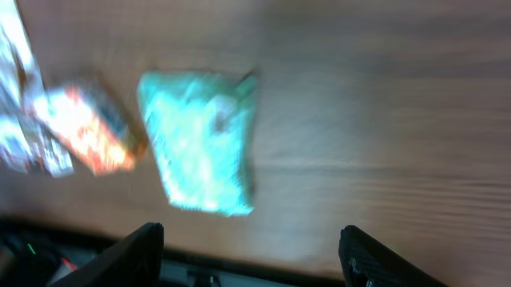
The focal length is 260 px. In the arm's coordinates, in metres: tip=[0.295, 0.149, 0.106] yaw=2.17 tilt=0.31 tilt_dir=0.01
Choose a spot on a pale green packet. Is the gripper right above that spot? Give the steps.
Pale green packet: pixel (197, 107)
Going straight down, the gripper lands at: (282, 90)
Gap right in the image ≈ -0.064 m
Gap up in the image ≈ -0.018 m
Image right, in the arm's axes = (cos(yaw), sin(yaw)) = (cos(2.17), sin(2.17)) = (-0.564, 0.826)
Image up, in the arm's axes = (-sin(yaw), cos(yaw)) = (-0.826, -0.564)
Move = gap right × image right + gap up × image up = -0.064 × (-0.564, 0.826) + (-0.018) × (-0.826, -0.564) = (0.051, -0.043) m
Target = tip + move = (0.295, 0.149) + (0.051, -0.043) = (0.346, 0.106) m
Length of the move = √(0.051² + (-0.043)²) = 0.067 m
Lined up (within 0.02 m)? 0.067 ≥ 0.02, so no
